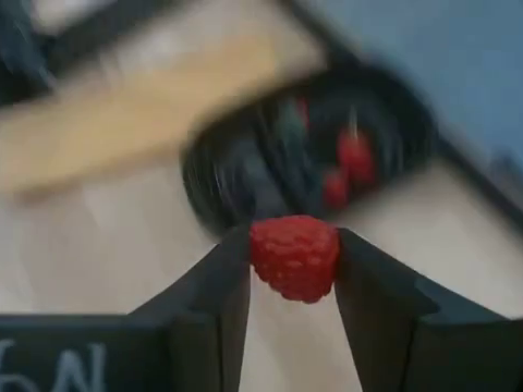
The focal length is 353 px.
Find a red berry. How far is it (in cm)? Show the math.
Position in the image: (294, 256)
Endpoints: (294, 215), (294, 300)
Size in the image = 300 - 215 = 85 px
Actual size ~ 2.4 cm
Distance = focal length * actual size / size in the image = 353 * 2.4 / 85 = 10.0 cm
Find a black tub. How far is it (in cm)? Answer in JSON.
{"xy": [311, 152], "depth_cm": 36.0}
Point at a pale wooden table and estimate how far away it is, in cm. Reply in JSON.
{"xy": [116, 256], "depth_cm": 36.9}
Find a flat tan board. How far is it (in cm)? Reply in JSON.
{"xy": [126, 120], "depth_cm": 41.3}
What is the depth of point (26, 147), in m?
0.415
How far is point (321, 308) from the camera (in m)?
0.316
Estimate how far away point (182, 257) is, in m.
0.356
